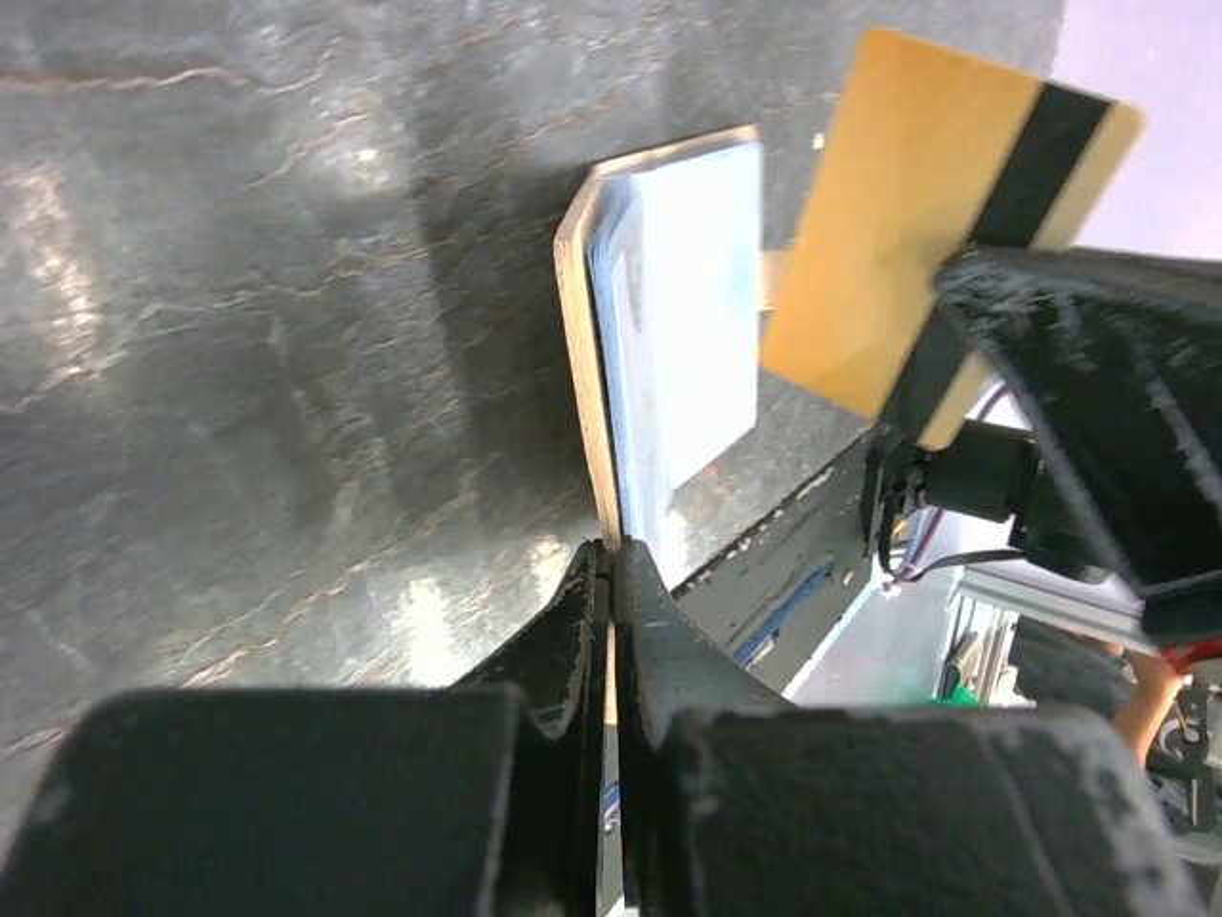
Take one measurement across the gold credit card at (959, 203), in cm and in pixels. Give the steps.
Actual size ≈ 8.1 cm
Edges: (886, 419), (1007, 66)
Apparent size = √((1007 - 886)² + (419 - 66)²) = 373 px
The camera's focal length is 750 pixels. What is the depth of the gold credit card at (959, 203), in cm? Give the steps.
Distance from the camera = focal length × actual size / apparent size = 750 × 8.1 / 373 = 16.3 cm
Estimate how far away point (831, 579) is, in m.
0.41
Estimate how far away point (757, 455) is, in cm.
30.4
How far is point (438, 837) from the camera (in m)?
0.03
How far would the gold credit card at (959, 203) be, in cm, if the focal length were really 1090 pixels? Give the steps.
Distance from the camera = focal length × actual size / apparent size = 1090 × 8.1 / 373 = 23.7 cm
